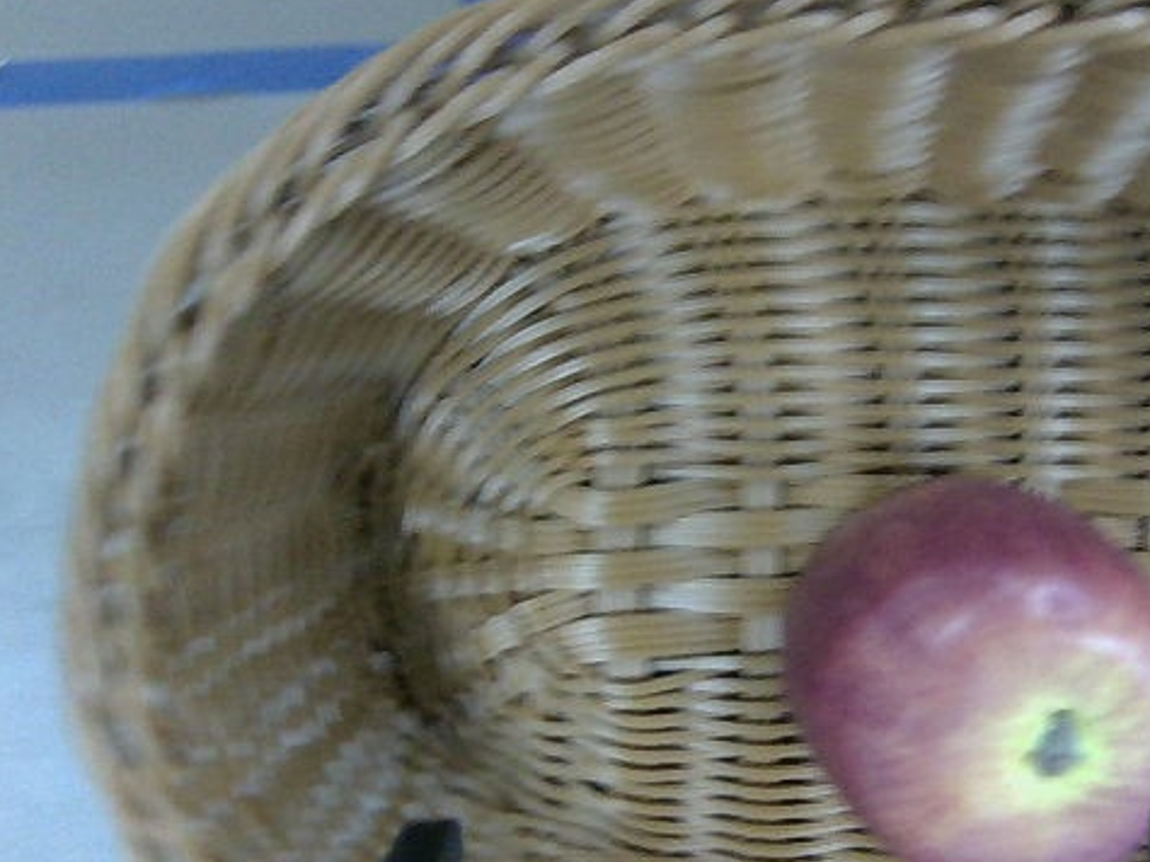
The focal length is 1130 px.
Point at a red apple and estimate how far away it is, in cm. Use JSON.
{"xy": [989, 684], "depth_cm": 19.8}
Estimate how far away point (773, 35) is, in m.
0.186
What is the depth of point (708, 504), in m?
0.256
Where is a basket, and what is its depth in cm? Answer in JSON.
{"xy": [504, 386], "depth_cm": 25.0}
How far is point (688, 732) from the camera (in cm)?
26.1
